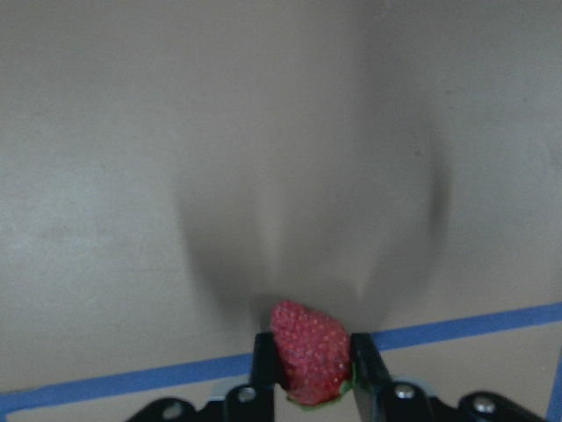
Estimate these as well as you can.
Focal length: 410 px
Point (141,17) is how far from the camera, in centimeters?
11.6 cm.

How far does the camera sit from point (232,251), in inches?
5.8 in.

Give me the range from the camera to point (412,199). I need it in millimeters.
151 mm.

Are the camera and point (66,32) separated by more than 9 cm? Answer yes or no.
Yes.

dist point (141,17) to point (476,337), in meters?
0.180 m.

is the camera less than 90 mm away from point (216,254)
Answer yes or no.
No.

